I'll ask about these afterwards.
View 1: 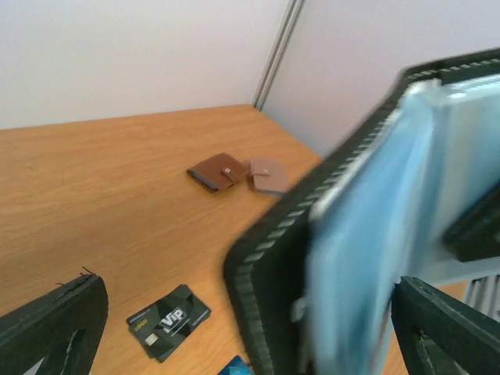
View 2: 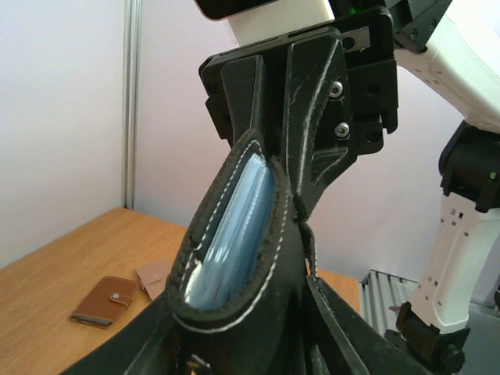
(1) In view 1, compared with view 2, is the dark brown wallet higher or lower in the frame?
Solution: Higher
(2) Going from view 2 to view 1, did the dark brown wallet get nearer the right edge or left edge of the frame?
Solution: Right edge
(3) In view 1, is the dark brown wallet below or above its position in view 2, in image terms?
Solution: Above
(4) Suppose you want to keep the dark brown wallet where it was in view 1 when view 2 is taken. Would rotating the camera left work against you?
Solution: No
